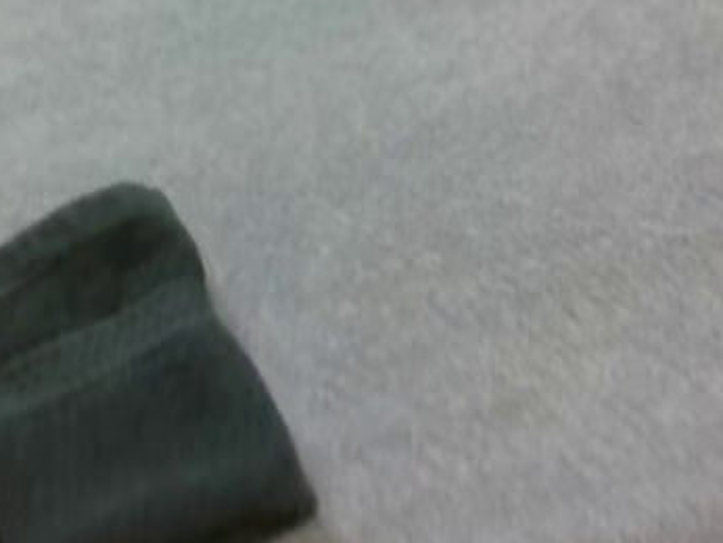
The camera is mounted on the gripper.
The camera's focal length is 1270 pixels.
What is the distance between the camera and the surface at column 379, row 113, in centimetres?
roughly 51.0 centimetres
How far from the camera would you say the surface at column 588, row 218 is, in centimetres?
roughly 46.3 centimetres
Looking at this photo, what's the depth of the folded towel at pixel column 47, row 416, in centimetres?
roughly 41.0 centimetres
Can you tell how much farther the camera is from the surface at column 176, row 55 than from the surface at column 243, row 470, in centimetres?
roughly 15.9 centimetres
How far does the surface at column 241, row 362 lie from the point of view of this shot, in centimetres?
roughly 41.0 centimetres
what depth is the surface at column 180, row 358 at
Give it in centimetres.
roughly 41.2 centimetres
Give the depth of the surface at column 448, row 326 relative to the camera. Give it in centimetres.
roughly 43.8 centimetres
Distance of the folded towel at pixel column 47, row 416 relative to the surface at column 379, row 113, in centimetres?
roughly 18.4 centimetres
